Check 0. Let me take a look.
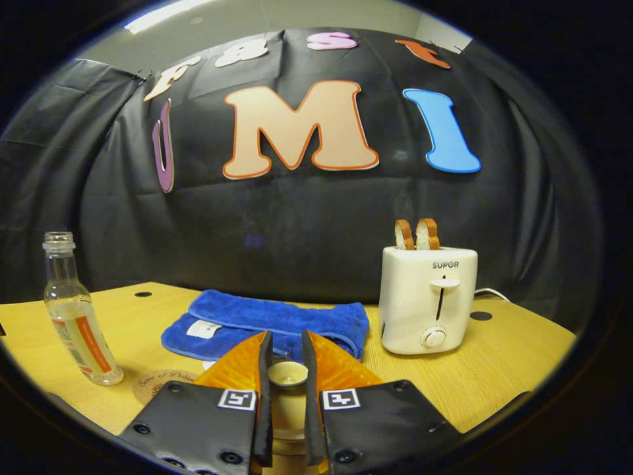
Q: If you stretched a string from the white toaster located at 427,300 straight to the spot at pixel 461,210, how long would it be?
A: approx. 32.6 cm
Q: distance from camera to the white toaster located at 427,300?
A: approx. 23.6 cm
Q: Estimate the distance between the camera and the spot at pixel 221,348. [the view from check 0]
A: approx. 24.7 cm
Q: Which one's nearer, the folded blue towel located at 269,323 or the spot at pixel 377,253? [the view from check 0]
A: the folded blue towel located at 269,323
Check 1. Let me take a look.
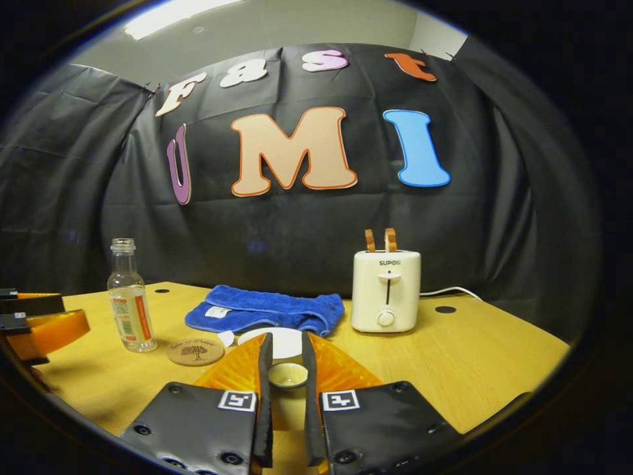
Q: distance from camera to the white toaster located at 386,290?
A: approx. 35.0 cm
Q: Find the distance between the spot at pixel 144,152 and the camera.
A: approx. 71.5 cm
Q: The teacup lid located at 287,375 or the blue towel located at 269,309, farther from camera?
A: the blue towel
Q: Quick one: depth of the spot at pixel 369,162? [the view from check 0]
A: approx. 45.3 cm
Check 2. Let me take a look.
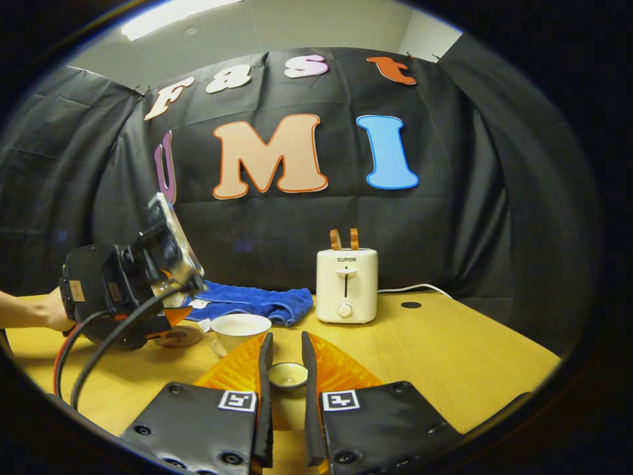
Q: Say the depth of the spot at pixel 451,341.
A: approx. 27.2 cm
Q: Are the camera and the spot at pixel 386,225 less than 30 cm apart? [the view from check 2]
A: no
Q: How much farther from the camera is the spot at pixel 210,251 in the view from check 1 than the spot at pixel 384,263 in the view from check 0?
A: 29.5 cm
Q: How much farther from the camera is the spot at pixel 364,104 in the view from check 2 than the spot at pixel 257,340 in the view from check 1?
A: 48.9 cm
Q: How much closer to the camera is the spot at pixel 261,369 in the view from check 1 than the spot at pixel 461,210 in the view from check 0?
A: 33.7 cm
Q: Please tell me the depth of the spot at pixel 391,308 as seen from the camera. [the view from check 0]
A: approx. 27.2 cm
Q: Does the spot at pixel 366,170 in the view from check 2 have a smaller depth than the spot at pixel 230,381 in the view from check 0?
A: no
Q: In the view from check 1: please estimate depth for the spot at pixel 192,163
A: approx. 66.1 cm
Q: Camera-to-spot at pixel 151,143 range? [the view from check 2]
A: approx. 70.9 cm
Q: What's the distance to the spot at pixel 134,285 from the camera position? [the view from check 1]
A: approx. 21.3 cm
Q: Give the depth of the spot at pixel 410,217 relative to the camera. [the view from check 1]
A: approx. 55.5 cm
